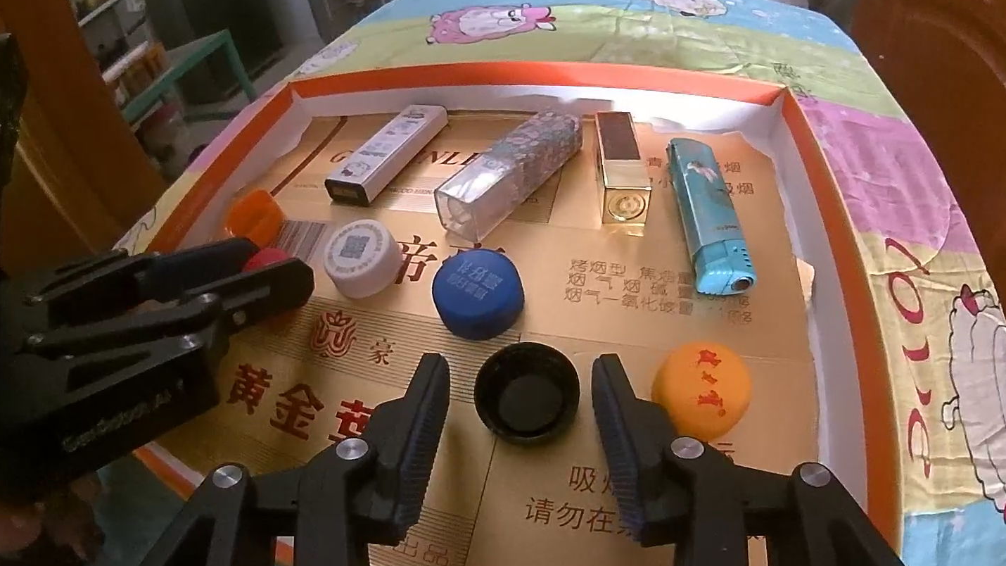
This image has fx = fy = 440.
If I flick the yellow cap at column 705, row 388 sideways toward whichever left-or-right border of the image is farthest, does it go right or left?

left

Suppose the robot wants the yellow cap at column 705, row 388 to leave its view as fast as possible. Should it rotate the camera right or left?

left

Which direction, left or right, would you tug the orange-rimmed tray at column 806, row 165 to get it nearer the middle of the image?

left

The orange-rimmed tray at column 806, row 165 would linger in the frame longest under a pan in which direction, right or left?

right

To push the teal lighter off the farther of the photo's left and right edges, which side of it do I poke, left or right?

right

Rotate the picture 270 degrees clockwise. Does the blue cap at column 476, row 293 end up above or below the teal lighter?

below

